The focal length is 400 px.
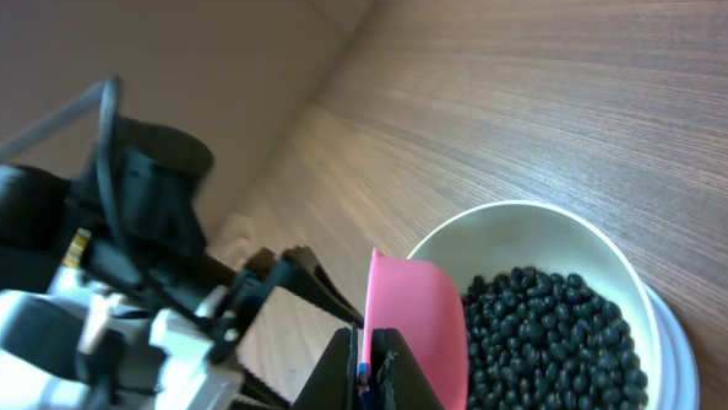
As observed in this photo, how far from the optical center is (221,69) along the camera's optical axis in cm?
80.5

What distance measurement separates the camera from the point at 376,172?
1.822 feet

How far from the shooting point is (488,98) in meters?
0.453

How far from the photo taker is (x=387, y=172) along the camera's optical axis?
0.537m

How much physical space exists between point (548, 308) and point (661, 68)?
225 millimetres

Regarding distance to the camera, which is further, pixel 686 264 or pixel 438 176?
pixel 438 176

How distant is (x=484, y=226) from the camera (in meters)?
0.267

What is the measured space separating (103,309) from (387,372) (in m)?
0.273

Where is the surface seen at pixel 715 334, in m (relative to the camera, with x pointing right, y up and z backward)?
(0.200, -0.074, -0.222)

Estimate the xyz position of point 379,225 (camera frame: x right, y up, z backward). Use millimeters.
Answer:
(19, -25, -500)

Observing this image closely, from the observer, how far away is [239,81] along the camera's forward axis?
2.715 feet

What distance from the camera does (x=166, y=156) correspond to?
0.253m

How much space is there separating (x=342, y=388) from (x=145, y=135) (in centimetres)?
24.7

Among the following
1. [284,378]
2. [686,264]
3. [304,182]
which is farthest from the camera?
[304,182]

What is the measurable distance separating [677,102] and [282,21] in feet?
2.374

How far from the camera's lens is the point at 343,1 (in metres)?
0.842

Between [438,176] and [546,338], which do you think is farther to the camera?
[438,176]

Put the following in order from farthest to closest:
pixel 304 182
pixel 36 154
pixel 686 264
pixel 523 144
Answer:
pixel 36 154
pixel 304 182
pixel 523 144
pixel 686 264

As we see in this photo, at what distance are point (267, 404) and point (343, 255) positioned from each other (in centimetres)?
23.4

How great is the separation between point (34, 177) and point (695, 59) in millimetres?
480

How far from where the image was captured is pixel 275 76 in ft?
2.790

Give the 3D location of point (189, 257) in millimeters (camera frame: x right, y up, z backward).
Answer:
(-122, -36, -279)

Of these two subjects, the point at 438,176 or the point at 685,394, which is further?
the point at 438,176
